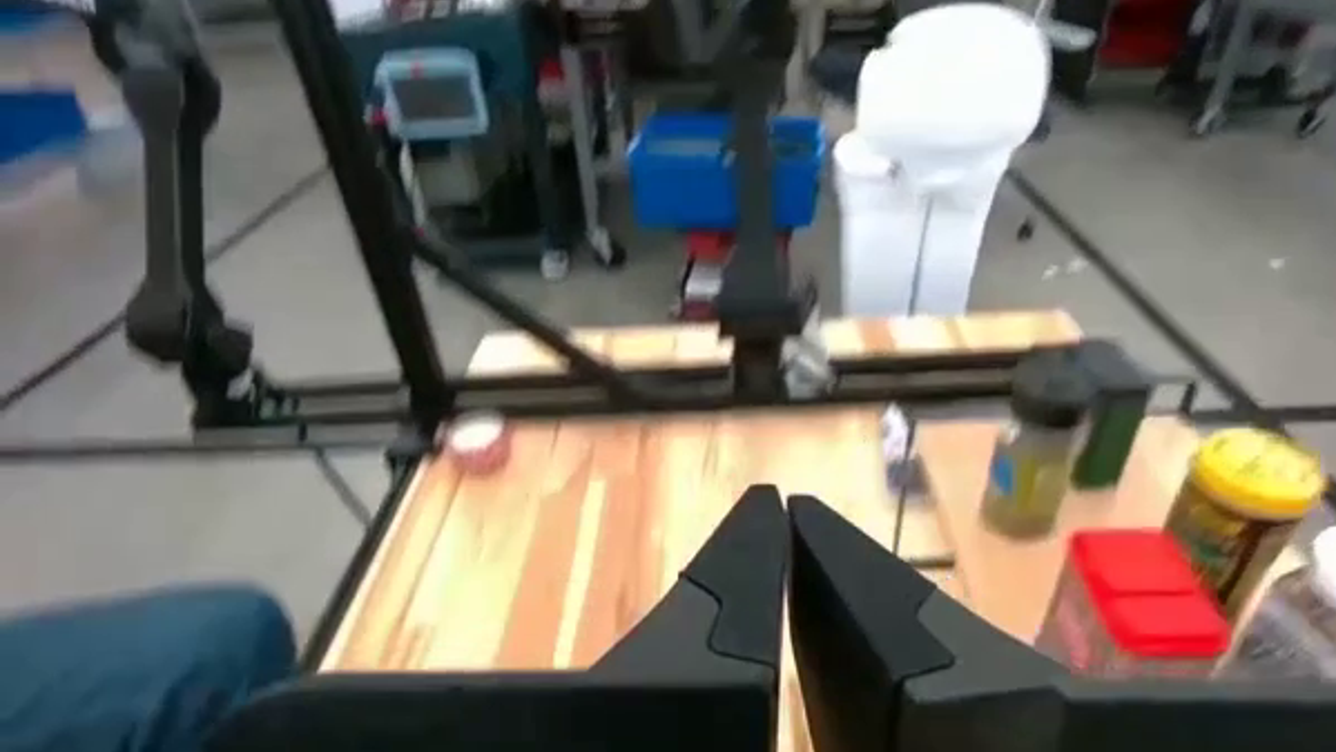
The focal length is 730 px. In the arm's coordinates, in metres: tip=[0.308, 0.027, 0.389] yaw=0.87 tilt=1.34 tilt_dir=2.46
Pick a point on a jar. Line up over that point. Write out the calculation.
Jar: at (1256, 480)
Going straight down, the gripper lands: below the picture
Gap right in the picture ≈ 0.220 m
Gap up in the picture ≈ 0.166 m
Picture right, in the arm's axes = (cos(yaw), sin(yaw)) = (cos(0.87), sin(0.87)) = (0.645, 0.764)
Picture up, in the arm's axes = (-sin(yaw), cos(yaw)) = (-0.764, 0.645)
Move = gap right × picture right + gap up × picture up = 0.220 × (0.645, 0.764) + 0.166 × (-0.764, 0.645) = (0.015, 0.275) m
Target = tip + move = (0.308, 0.027) + (0.015, 0.275) = (0.323, 0.302) m
Distance to move = √(0.015² + 0.275²) = 0.275 m
Lined up before the move (within 0.02 m)? 0.275 ≥ 0.02, so no
